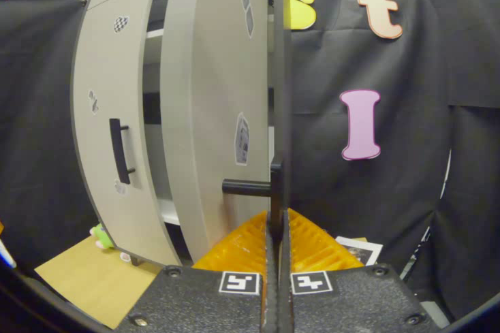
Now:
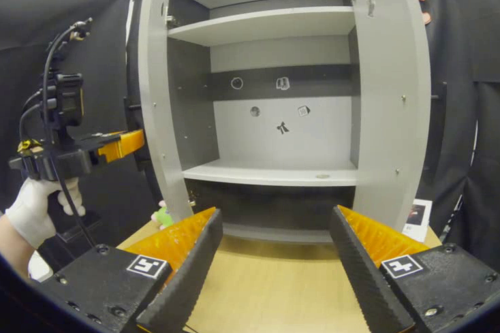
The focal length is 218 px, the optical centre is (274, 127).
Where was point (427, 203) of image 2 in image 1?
[375, 247]
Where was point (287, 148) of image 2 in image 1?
hidden
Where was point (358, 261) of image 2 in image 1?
on the gripper
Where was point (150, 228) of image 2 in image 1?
[90, 243]
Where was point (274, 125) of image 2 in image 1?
hidden
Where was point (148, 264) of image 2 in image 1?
on the gripper
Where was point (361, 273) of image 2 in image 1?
on the gripper
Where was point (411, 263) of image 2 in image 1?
on the gripper
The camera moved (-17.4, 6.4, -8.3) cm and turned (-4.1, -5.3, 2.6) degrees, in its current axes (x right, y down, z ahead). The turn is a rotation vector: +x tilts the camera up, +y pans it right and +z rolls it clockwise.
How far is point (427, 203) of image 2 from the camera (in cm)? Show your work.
In image 1: (375, 247)
Lens distortion: too large to triangulate
Depth ≈ 63.4 cm
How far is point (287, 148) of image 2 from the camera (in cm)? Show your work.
In image 1: hidden, so can't triangulate
Depth ≈ 77.5 cm
